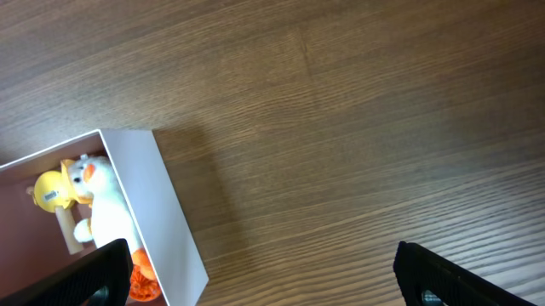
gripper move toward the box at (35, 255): left by 29 cm; down by 18 cm; forward by 18 cm
